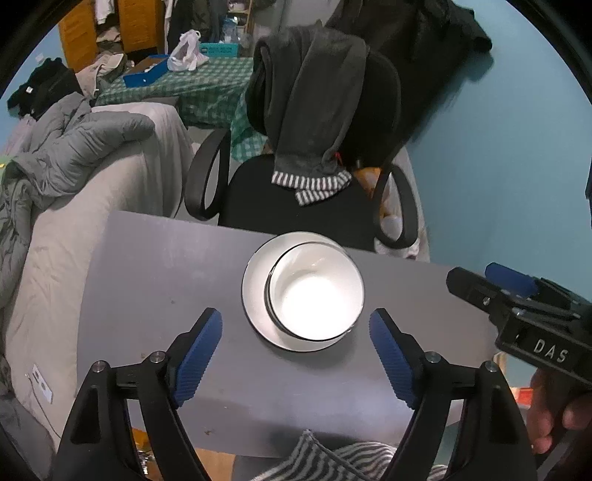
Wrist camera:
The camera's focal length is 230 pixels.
Input: The white plate vs pixel (459, 264), which is nearer the lens? Don't guess: give missing if it isn't shown.
Output: The white plate.
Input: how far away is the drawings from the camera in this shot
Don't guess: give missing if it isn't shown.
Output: missing
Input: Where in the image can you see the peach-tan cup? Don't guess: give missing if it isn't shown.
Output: missing
Input: Locate the black office chair and estimate the distance from the camera (cm). Don't guess: give missing if it isn't shown.
Output: (296, 207), 62.2 cm
Input: Please determine how far apart pixel (390, 407) and pixel (459, 168) are.
Output: 73.1 cm.
Input: Of pixel (464, 209) and the grey table seen at (155, 289), which one is farther from the camera? Don't guess: give missing if it isn't shown.
Output: Pixel (464, 209).
Input: How far away does pixel (249, 402) sit from the point where this was shot?
Output: 26.4 cm.
